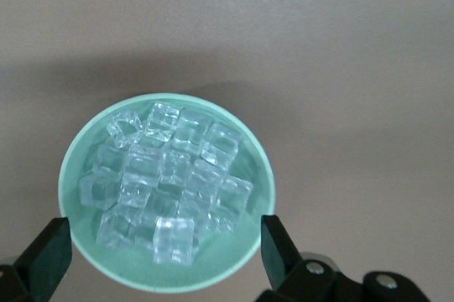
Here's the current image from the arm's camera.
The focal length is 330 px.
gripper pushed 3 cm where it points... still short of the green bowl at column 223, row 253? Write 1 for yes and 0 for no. 1
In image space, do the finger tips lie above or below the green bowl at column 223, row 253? The finger tips appear above the green bowl at column 223, row 253 in the photo.
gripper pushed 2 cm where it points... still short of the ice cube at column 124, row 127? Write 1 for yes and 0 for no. 1
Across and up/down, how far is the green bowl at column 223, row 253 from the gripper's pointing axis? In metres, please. Move the gripper 0.036 m to the right and 0.049 m down.
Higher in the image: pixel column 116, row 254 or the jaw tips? In the image, the jaw tips appear higher than pixel column 116, row 254.
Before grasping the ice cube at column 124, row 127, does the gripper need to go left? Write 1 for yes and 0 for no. 1
